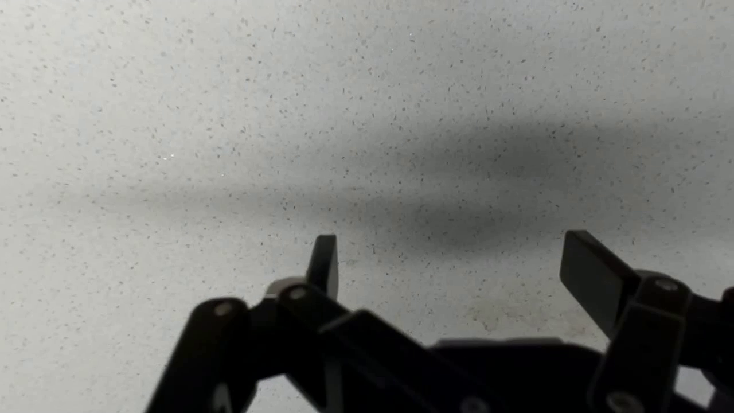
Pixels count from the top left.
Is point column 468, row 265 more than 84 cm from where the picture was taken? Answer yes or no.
no
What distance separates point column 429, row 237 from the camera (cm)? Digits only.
37.3
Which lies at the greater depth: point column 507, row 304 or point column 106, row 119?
point column 507, row 304
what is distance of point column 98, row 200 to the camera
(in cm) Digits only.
35.2
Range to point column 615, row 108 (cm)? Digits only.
33.5
